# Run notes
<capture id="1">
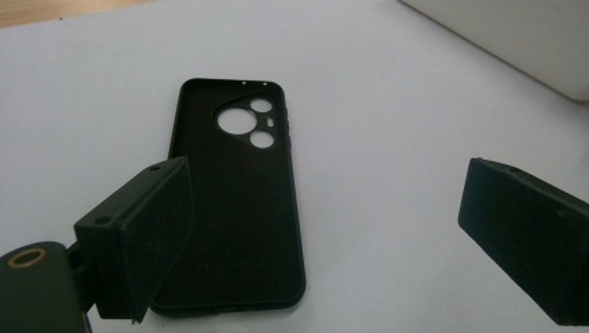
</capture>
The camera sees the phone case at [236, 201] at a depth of 18.7 cm.
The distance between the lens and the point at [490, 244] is 8.5 cm.
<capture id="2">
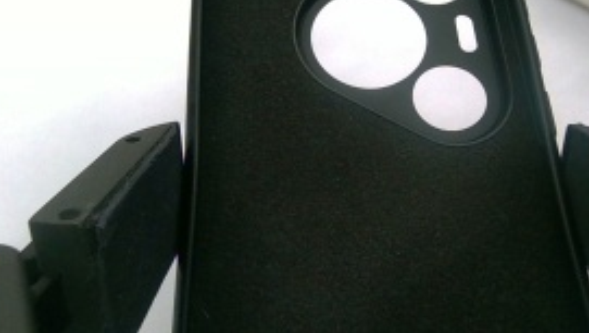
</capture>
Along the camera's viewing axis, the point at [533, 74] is 9.5 cm out.
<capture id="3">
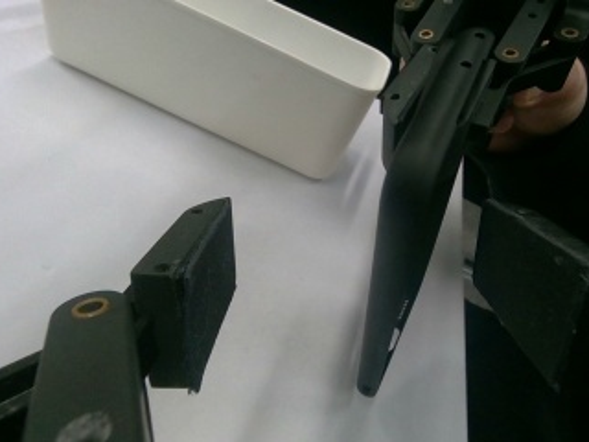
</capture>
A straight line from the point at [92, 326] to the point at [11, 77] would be 33.6 cm long.
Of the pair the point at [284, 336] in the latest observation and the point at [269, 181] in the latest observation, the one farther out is the point at [269, 181] in the latest observation.
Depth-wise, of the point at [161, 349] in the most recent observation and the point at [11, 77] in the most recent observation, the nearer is the point at [161, 349] in the most recent observation.
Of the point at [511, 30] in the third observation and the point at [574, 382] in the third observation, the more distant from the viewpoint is the point at [511, 30] in the third observation.
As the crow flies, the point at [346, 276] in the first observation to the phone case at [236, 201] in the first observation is 7.9 cm.
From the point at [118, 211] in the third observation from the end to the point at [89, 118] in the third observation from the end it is 18.5 cm.
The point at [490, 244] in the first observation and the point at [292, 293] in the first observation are 10.2 cm apart.
